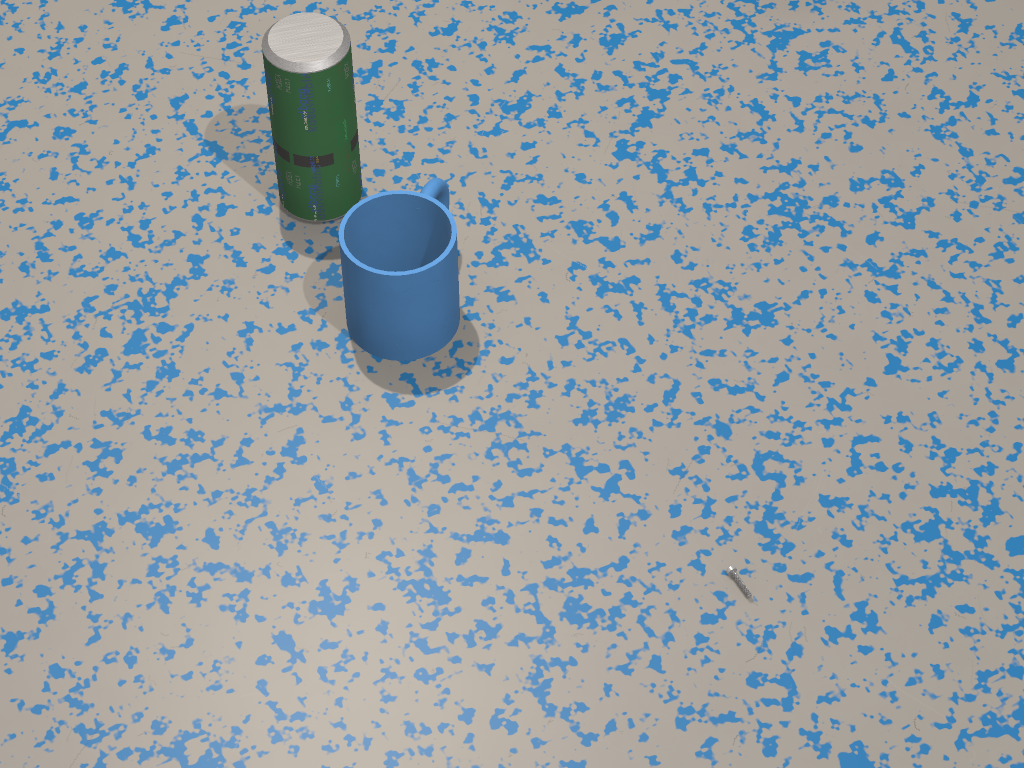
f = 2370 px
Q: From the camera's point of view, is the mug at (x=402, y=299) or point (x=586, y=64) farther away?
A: Point (x=586, y=64)
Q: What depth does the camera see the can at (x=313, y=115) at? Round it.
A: 5 feet
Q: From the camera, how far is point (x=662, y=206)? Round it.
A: 5 feet
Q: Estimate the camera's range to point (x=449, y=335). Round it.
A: 5 feet
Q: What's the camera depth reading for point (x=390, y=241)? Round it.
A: 5 feet
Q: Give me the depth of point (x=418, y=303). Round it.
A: 5 feet
